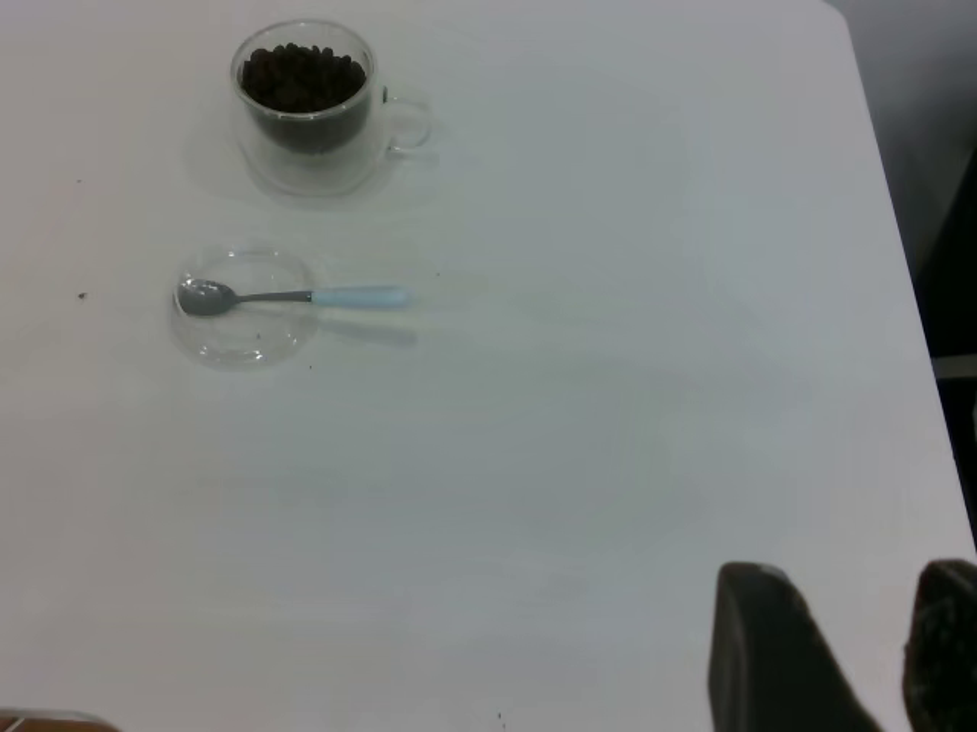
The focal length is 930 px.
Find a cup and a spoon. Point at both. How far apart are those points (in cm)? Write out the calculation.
Cup: at (313, 153), depth ≈ 58.4 cm
Spoon: at (202, 298), depth ≈ 55.7 cm
Offset in the image plane ≈ 11.2 cm
Depth offset = 58.4 − 55.7 = 2.7 cm
Straight-line distance = √(offset in the image plane² + depth offset²) = √(11.2² + 2.7²) = 11.5 cm
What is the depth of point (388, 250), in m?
0.590
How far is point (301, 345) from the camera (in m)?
0.550
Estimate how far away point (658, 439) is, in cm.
52.5
